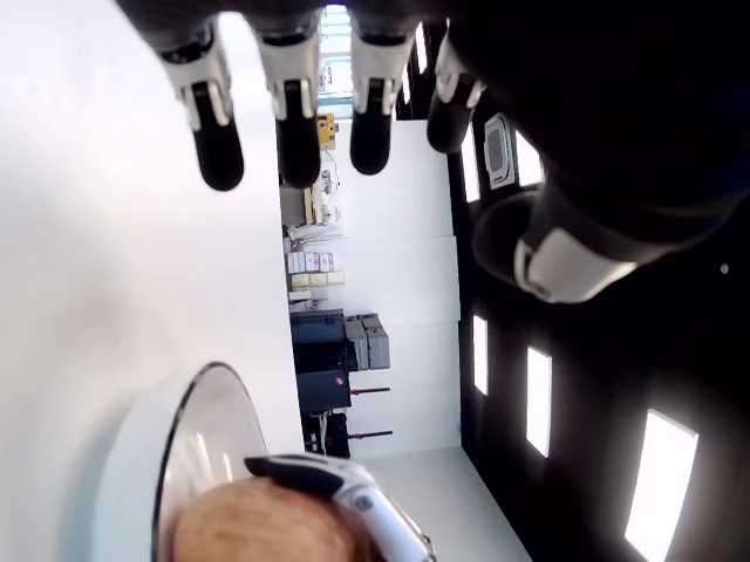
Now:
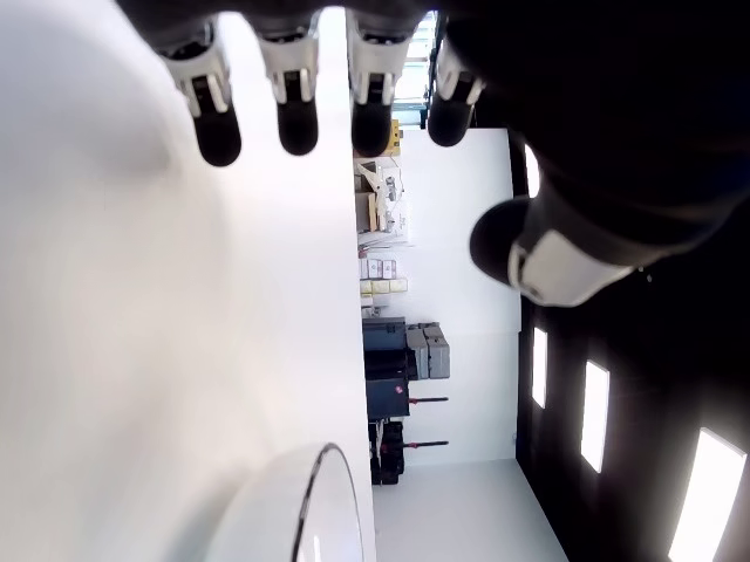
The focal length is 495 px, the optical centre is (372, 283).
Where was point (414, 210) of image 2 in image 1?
[349, 202]
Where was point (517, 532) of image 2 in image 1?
[468, 519]
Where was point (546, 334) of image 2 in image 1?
[486, 322]
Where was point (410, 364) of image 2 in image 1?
[350, 355]
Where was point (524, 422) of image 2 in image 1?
[467, 409]
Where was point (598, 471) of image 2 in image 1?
[545, 454]
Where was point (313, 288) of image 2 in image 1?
[230, 258]
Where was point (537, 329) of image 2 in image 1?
[476, 317]
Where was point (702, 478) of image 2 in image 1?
[653, 459]
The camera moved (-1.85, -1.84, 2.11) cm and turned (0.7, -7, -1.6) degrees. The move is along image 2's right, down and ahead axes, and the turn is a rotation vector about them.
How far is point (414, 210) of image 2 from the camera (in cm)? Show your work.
Match in image 1: (349, 202)
Lens distortion: small
Without the rotation = (349, 202) rotated by (-0.7, 7, 1.6) degrees = (412, 208)
Disparity in x = 412 - 414 = -2 px, too small to triangulate
Depth ≈ 409.3 cm
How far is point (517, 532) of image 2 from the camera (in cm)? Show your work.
Match in image 1: (468, 519)
Lens distortion: too large to triangulate
Depth ≈ 330.5 cm
